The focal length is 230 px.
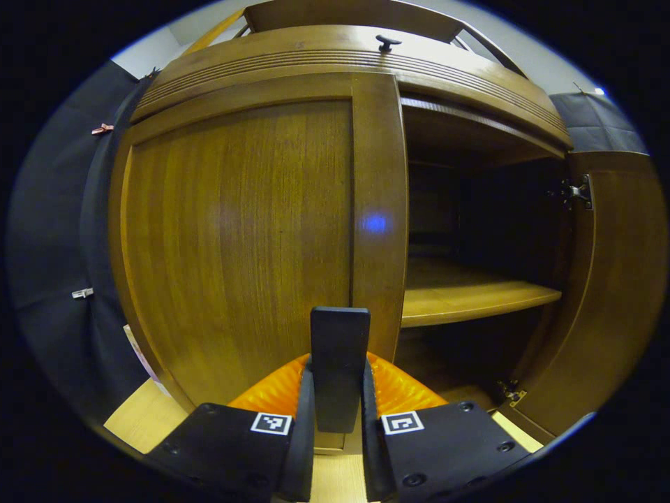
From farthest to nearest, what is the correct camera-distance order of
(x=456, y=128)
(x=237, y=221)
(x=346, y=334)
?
(x=456, y=128) > (x=237, y=221) > (x=346, y=334)

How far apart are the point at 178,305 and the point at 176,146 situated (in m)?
0.15

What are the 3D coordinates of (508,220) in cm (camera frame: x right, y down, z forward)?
(33.2, -6.9, 33.0)

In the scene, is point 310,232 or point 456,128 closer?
point 310,232

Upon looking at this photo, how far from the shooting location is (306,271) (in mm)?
141

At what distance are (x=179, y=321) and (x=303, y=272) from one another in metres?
0.13

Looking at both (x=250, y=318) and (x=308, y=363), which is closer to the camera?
(x=308, y=363)

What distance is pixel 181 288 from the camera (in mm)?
145

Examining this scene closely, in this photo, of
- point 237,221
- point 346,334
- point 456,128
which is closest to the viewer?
point 346,334

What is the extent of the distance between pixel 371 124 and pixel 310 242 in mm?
100

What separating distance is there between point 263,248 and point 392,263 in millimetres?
85

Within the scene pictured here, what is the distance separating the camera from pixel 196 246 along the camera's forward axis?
0.461 feet

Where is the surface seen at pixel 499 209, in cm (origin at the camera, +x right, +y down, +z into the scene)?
(33.3, -9.9, 35.6)

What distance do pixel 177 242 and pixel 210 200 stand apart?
4.6 cm

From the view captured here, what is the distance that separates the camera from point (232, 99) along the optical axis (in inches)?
4.71

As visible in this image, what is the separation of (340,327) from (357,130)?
13.6cm

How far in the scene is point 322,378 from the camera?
11.2 cm

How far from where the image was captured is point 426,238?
50.6cm

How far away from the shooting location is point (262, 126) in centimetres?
12.7

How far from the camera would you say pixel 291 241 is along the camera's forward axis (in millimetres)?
140

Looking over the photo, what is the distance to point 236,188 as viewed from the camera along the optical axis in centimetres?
13.6

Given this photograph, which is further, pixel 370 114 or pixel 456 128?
pixel 456 128

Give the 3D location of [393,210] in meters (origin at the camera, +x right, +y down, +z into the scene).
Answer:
(0.037, -0.029, 0.135)
